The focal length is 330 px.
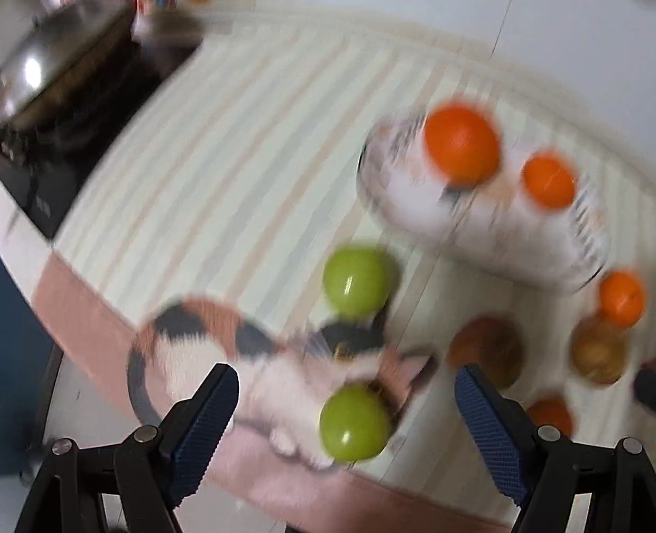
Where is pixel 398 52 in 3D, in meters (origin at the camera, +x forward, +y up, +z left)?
(0.377, 0.303, -0.095)

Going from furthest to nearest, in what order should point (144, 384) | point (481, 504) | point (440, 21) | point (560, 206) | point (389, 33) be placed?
point (389, 33) → point (440, 21) → point (144, 384) → point (560, 206) → point (481, 504)

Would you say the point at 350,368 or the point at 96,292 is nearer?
the point at 350,368

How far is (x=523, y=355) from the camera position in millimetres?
209

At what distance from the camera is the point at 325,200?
31.8 centimetres

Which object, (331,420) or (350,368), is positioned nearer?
(331,420)

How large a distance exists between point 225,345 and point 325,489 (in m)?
0.159

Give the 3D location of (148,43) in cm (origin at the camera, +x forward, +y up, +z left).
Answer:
(46.8, 45.4, 37.1)

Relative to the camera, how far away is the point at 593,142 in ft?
1.021

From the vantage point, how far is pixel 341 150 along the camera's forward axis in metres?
0.335

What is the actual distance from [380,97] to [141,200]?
0.317 metres

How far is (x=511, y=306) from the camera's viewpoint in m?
0.269

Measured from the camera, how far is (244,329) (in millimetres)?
286

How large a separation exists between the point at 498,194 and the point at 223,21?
536mm

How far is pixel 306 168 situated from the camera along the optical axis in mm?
332

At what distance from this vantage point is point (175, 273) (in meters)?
0.310

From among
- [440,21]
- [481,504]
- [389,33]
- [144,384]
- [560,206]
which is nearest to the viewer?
[481,504]

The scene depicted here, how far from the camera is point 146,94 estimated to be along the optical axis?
40.7cm

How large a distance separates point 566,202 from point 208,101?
0.447 meters

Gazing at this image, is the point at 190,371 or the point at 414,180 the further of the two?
the point at 414,180

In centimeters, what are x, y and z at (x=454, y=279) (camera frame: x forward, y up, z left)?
(28.2, -1.1, -11.6)

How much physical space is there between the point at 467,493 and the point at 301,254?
0.276 metres

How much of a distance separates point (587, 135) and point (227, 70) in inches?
20.45
